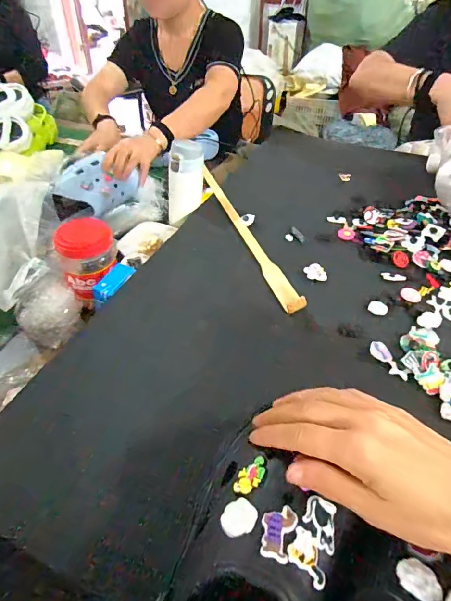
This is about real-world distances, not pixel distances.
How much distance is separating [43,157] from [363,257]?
0.872 meters

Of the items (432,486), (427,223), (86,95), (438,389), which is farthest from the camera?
(86,95)

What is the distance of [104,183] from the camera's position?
755 mm

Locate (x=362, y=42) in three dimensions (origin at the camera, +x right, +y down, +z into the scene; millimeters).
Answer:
(874, -1648, 2216)

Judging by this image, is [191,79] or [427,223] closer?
[427,223]

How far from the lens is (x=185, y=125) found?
0.851 metres

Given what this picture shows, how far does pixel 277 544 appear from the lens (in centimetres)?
25.0

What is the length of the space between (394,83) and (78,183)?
69.8 centimetres

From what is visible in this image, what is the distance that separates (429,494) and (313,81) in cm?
258.5

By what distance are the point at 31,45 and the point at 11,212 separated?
1.367m

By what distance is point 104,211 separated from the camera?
765mm

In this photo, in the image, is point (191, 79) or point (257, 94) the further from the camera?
point (257, 94)

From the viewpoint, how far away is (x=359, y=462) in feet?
0.807

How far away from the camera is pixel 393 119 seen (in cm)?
219.5

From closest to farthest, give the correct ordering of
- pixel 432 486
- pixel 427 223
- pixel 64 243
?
pixel 432 486 < pixel 64 243 < pixel 427 223

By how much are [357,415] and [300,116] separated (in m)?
2.535

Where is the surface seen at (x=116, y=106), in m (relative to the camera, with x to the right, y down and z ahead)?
(-0.395, -0.702, 1.284)

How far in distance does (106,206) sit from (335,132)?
201.9 cm

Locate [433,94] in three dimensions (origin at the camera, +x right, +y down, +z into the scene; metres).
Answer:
(0.409, -0.407, 0.699)

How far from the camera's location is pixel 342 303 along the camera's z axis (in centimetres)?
52.2

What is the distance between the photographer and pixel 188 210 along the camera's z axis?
2.294 ft

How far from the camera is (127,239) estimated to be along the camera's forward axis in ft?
2.209

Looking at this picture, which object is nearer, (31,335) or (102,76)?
(31,335)
